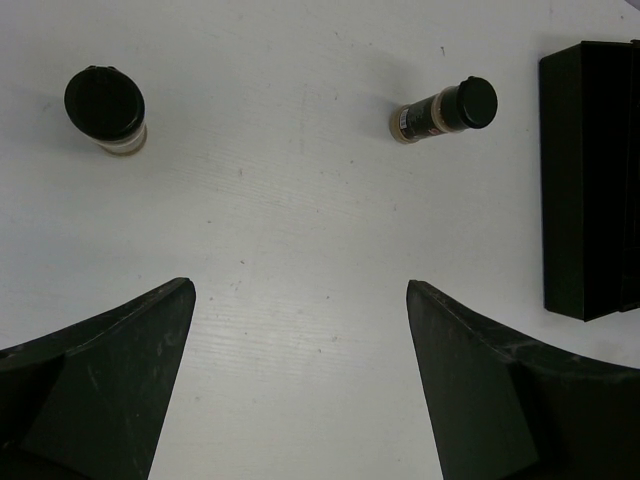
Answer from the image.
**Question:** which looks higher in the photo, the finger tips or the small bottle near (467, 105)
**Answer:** The small bottle near (467, 105) is higher in the photo.

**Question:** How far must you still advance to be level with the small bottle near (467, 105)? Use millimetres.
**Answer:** It's 202 millimetres.

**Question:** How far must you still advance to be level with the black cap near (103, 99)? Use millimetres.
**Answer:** It's 116 millimetres.

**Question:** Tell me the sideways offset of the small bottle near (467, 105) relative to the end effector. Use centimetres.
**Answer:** Maybe 12.7 centimetres to the right.

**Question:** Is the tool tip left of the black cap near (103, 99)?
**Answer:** no

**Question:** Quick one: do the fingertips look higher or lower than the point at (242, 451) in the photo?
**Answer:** The fingertips are higher in the photo.

